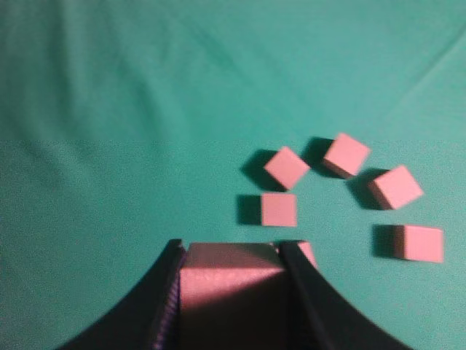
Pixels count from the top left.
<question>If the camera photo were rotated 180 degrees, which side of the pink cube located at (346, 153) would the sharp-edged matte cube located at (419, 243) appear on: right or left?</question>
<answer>Left</answer>
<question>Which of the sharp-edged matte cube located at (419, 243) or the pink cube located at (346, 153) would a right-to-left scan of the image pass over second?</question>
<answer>The pink cube</answer>
